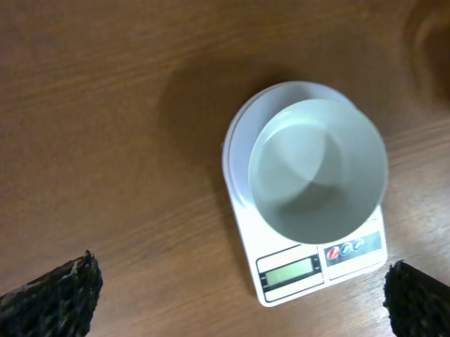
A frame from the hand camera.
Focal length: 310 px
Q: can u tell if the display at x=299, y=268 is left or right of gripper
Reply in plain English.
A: It's right for the display at x=299, y=268.
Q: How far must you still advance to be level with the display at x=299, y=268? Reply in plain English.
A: The display at x=299, y=268: 6.8 inches.
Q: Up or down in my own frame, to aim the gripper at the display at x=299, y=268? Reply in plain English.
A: The gripper should go down.
